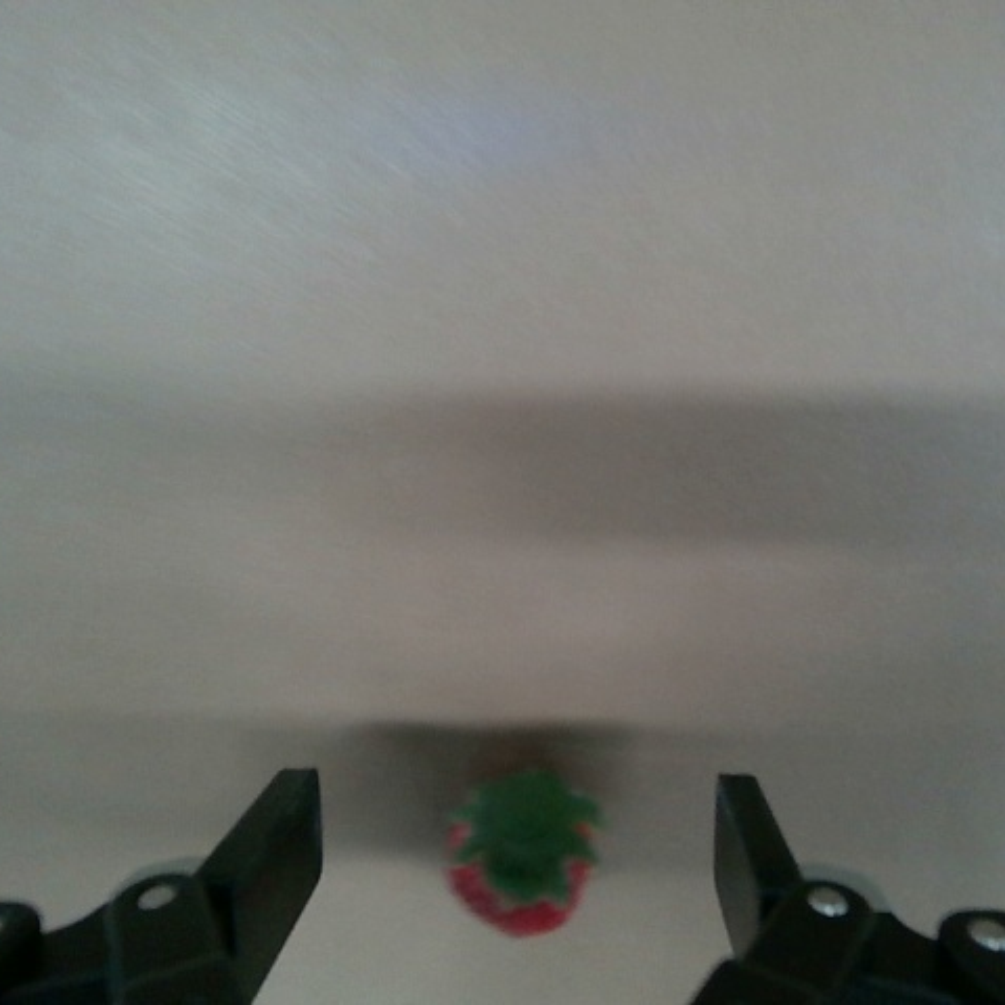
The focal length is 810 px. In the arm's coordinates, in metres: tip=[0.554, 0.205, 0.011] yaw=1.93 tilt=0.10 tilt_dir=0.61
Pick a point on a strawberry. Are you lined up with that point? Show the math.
Strawberry: at (518, 842)
Spot straight below the gripper: (524, 771)
Offset right in the image ≈ -0.001 m
Offset up in the image ≈ -0.009 m
Image right, in the arm's axes = (cos(yaw), sin(yaw)) = (cos(1.93), sin(1.93)) = (-0.352, 0.936)
Image up, in the arm's axes = (-sin(yaw), cos(yaw)) = (-0.936, -0.352)
Move = offset right * image right + offset up * image up = -0.001 * (-0.352, 0.936) + (-0.009) * (-0.936, -0.352) = (0.009, 0.002) m
Goal = tip + move = (0.554, 0.205) + (0.009, 0.002) = (0.563, 0.207) m
Length of the move = sqrt(0.009^2 + 0.002^2) = 0.009 m
Lined up (within 0.02 m)? 0.009 < 0.02, so yes
